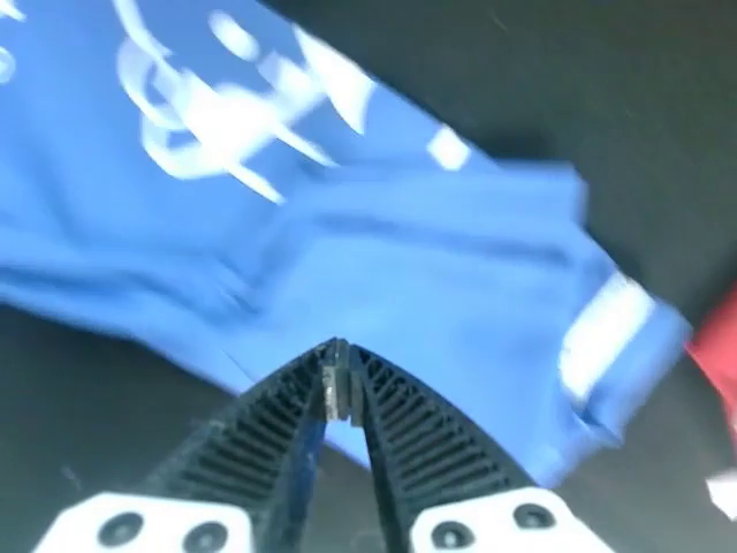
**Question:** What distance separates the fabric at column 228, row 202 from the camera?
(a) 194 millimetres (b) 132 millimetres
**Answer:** a

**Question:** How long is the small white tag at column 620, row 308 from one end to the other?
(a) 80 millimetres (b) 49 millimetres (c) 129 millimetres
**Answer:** b

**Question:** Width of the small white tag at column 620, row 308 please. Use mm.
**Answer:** 22 millimetres.

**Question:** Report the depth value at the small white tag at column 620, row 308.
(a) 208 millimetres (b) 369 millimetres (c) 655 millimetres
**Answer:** a

